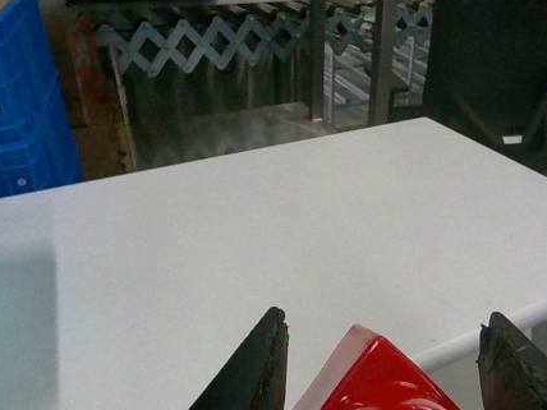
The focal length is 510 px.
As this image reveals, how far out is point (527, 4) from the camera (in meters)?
1.126

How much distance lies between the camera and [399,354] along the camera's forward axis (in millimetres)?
90

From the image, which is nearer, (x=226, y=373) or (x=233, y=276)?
(x=226, y=373)

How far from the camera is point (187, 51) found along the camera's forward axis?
173.3 centimetres

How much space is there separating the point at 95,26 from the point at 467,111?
110.2 cm

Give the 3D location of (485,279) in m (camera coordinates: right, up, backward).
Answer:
(0.231, -0.082, -0.539)

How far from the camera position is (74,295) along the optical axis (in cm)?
52.7

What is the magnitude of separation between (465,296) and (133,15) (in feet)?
4.877

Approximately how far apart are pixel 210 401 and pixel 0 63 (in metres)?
0.732

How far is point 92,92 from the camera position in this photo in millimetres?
1256

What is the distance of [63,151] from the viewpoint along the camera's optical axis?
0.963m

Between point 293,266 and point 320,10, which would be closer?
point 293,266

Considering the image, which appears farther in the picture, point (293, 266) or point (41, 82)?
point (41, 82)

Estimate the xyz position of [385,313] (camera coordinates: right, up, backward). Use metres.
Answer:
(0.110, -0.108, -0.497)

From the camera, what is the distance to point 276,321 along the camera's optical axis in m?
0.098

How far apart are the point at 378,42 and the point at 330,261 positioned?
79.4cm

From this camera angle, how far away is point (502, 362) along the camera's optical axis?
85 mm
